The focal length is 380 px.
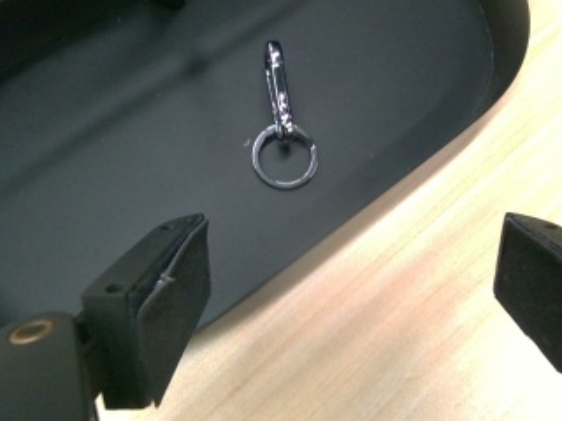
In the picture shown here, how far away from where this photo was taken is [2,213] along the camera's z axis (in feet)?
0.558

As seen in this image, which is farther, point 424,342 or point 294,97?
point 294,97

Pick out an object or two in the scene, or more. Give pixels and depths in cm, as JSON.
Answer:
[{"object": "tray floor", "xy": [76, 132], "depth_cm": 17.9}, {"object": "clip", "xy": [283, 132], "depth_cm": 17.9}]

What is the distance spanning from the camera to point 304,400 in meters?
0.157

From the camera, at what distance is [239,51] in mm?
192

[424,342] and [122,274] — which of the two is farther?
[424,342]

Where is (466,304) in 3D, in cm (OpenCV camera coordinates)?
(8.6, 4.4, 16.9)

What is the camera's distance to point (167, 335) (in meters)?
0.076

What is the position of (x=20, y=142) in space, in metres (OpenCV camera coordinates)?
(-0.114, -0.030, 0.177)

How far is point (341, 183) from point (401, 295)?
0.192ft

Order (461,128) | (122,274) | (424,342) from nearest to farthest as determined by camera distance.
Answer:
1. (122,274)
2. (424,342)
3. (461,128)

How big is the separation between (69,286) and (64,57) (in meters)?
0.107

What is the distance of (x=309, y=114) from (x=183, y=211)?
0.075 m

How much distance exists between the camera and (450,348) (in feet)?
0.539

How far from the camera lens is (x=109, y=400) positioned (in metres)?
0.070

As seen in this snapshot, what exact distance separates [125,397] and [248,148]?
0.420 ft

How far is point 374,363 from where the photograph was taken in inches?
6.36

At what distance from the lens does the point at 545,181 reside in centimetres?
18.6
